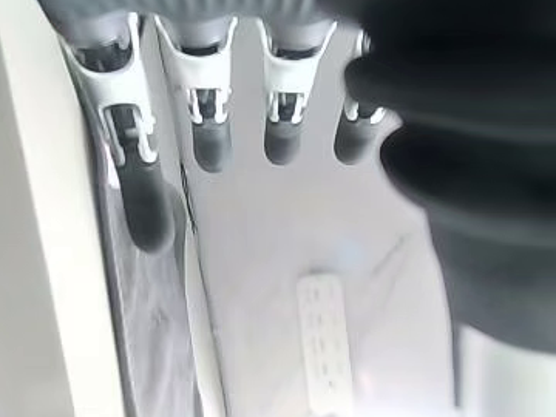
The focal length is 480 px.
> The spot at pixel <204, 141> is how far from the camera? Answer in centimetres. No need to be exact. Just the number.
15
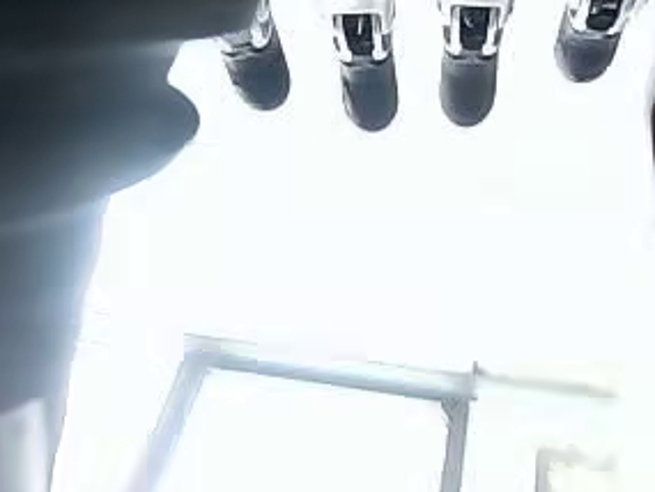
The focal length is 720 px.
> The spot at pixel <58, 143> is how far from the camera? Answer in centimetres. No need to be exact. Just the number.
6
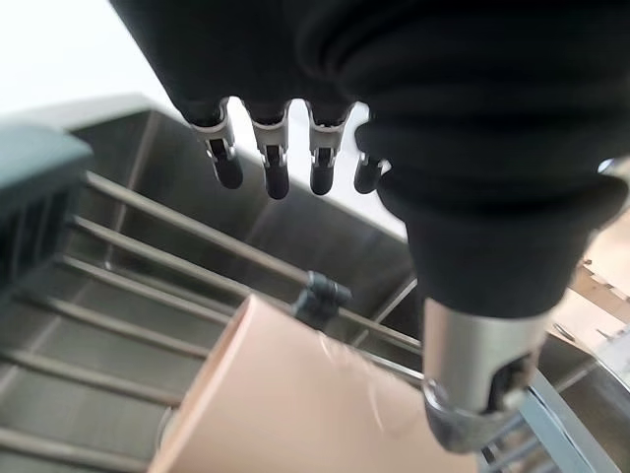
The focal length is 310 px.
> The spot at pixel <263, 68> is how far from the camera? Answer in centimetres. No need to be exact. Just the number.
7
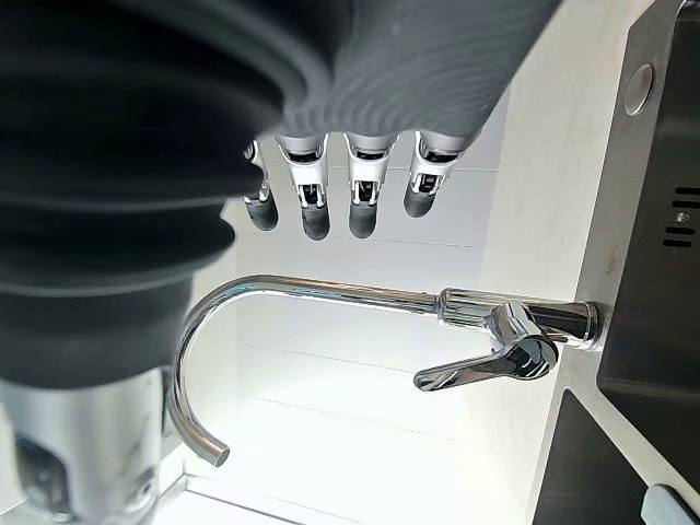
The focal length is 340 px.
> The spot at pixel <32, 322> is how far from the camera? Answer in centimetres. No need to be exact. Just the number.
5
